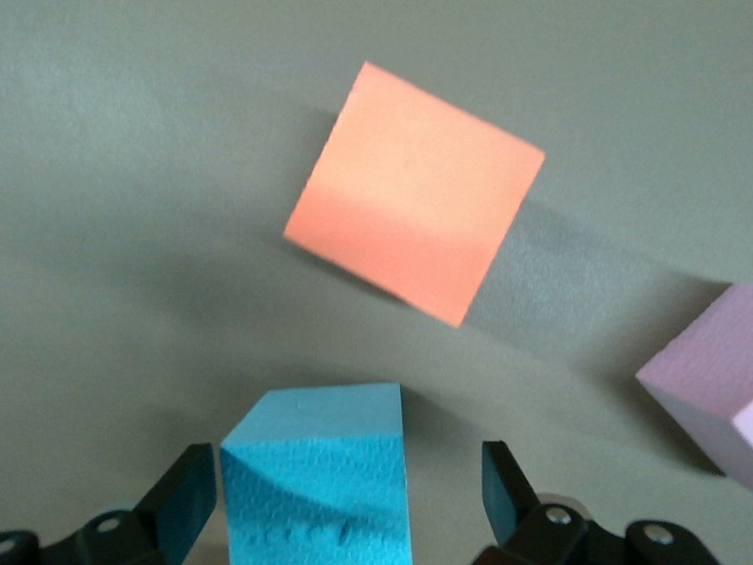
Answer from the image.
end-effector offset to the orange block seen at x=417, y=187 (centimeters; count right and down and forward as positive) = +2.2, -9.1, -1.7
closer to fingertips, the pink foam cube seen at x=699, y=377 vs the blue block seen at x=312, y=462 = blue block
